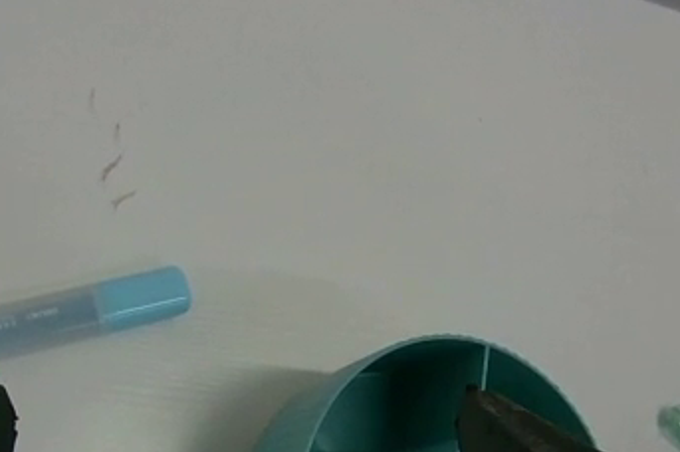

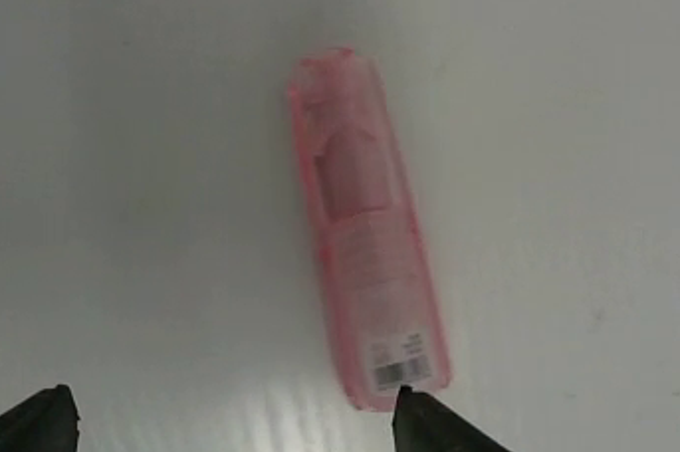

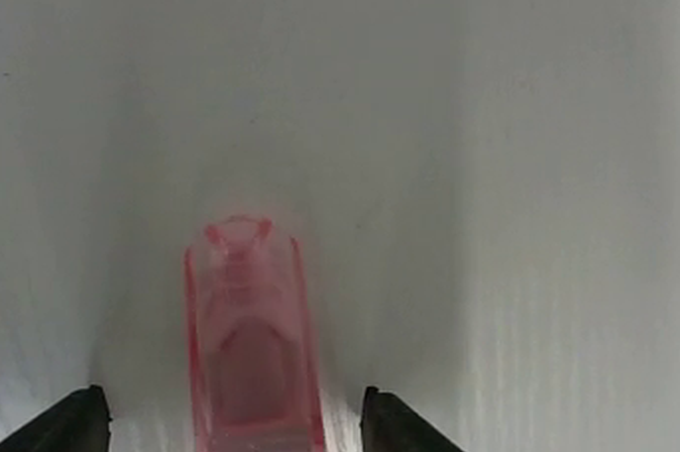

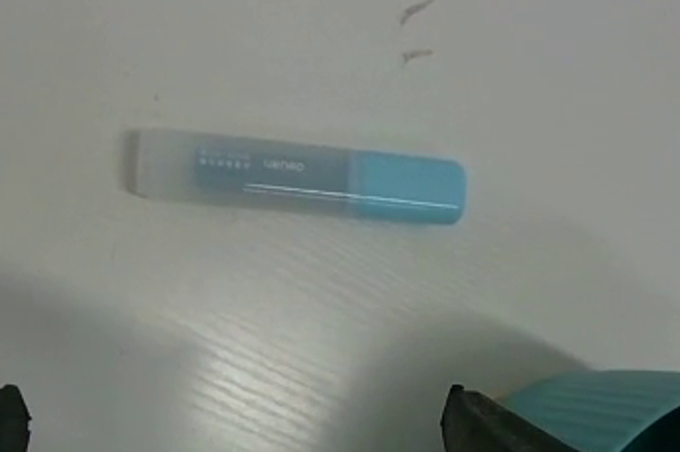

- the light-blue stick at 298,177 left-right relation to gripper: Right.
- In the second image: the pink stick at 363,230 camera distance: 7.0 in.
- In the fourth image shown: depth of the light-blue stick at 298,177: 10.4 in.
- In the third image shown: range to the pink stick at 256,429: 5.6 in.
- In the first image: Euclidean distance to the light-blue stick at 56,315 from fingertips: 8.5 in.
